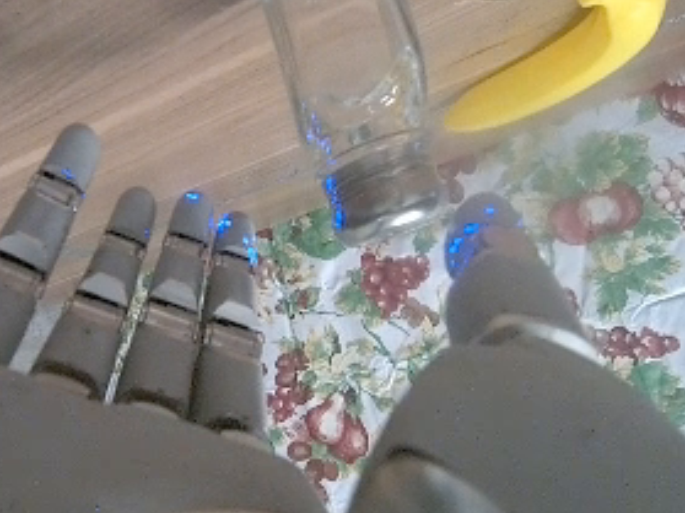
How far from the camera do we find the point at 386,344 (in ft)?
2.50

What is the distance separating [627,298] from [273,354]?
0.43m

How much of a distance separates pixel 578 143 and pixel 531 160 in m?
0.05

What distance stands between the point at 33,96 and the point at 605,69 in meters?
0.34

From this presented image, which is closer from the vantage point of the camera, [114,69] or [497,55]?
[114,69]

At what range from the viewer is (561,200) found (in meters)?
0.74

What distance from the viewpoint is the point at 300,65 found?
15.9 centimetres

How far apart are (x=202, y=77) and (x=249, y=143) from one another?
12.1 centimetres

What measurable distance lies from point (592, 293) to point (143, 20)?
25.94 inches

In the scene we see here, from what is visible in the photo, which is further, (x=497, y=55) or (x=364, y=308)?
(x=364, y=308)

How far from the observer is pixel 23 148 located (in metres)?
0.25

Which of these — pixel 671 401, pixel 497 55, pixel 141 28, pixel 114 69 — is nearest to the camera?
pixel 141 28

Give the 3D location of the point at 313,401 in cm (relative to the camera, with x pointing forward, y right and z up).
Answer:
(77.3, -4.8, -18.8)

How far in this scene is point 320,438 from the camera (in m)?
0.77

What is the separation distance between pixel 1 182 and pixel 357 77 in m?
0.23

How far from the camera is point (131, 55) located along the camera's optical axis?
212mm

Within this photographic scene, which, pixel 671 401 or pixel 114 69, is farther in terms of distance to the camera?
pixel 671 401

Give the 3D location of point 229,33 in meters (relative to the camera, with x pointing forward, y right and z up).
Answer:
(0.228, -0.049, 0.087)

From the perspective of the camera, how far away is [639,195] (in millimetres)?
731

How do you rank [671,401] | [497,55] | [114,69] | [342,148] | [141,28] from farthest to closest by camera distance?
[671,401]
[497,55]
[114,69]
[141,28]
[342,148]

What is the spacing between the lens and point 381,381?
761 millimetres

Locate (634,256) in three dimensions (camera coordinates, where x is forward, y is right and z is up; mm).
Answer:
(728, 326, -1)

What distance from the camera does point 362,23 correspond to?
6.22 inches
